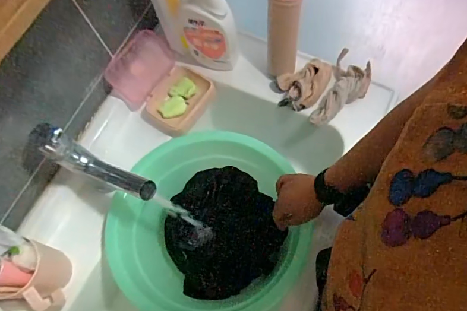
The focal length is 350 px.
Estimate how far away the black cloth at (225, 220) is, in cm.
67.0
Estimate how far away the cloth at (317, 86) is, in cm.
66.2
